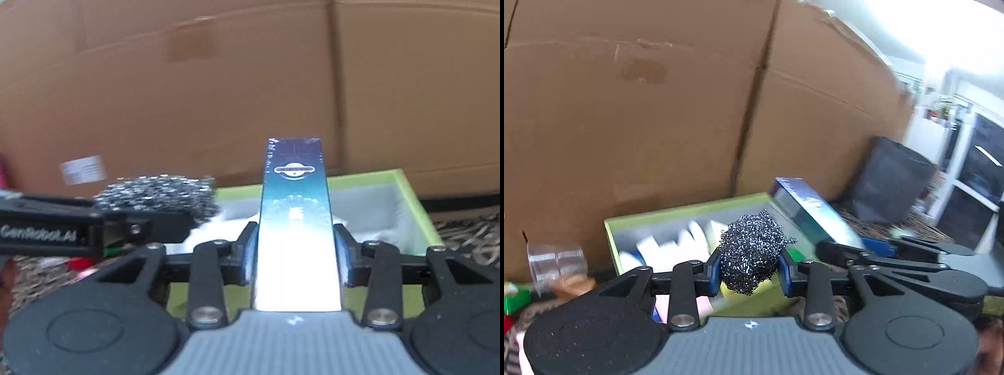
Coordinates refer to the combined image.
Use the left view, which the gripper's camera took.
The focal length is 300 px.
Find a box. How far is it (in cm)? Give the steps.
Position in the image: (294, 214)
Opposite edges: (259, 224), (332, 224)
Apparent size = 332 - 259 = 73 px
True size ≈ 3.1 cm
Distance from the camera = focal length · true size / apparent size = 300 · 3.1 / 73 = 12.7 cm
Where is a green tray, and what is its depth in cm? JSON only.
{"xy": [416, 205], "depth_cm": 28.6}
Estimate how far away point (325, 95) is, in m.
0.36
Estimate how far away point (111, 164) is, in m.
0.39
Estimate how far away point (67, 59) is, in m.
0.33
